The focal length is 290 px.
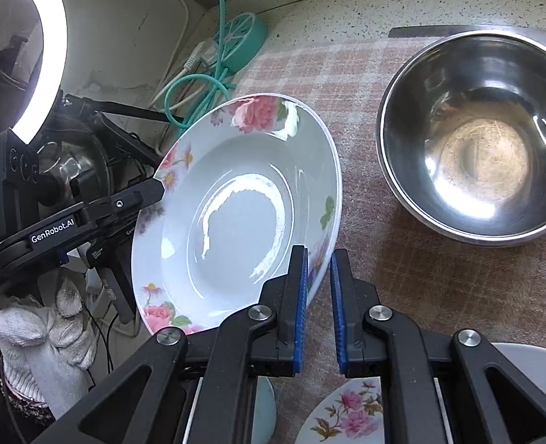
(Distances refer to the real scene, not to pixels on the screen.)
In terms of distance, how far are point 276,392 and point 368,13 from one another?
1.279 ft

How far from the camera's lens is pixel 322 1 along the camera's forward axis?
0.317 meters

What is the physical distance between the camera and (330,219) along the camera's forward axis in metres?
0.127

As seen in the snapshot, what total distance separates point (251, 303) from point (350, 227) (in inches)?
3.18

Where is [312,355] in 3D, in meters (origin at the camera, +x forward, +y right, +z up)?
(0.187, 0.024, -0.093)

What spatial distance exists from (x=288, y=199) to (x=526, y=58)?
15.7 cm

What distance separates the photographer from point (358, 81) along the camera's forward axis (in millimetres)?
212

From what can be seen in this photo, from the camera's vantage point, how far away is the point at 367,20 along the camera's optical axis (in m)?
0.259

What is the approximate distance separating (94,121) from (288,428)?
1.321 feet

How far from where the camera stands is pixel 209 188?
0.739ft

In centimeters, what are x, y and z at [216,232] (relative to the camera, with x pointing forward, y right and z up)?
(21.0, -4.1, -0.8)

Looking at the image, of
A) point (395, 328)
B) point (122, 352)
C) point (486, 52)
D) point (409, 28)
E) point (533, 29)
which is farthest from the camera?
point (122, 352)

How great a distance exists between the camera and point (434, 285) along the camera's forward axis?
0.146 meters

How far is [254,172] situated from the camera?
0.652ft

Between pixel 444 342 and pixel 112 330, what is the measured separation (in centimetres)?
56.7

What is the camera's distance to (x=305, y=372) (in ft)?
0.611

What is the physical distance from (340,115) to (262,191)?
0.090 metres

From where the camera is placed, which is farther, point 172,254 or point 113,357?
point 113,357

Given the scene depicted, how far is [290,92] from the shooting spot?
258 mm

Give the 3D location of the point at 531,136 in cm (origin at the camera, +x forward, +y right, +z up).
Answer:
(10.4, 13.5, 4.1)

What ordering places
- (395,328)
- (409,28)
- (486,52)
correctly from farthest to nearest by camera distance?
1. (409,28)
2. (486,52)
3. (395,328)

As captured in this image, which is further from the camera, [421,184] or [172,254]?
[172,254]

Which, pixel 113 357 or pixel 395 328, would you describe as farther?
pixel 113 357
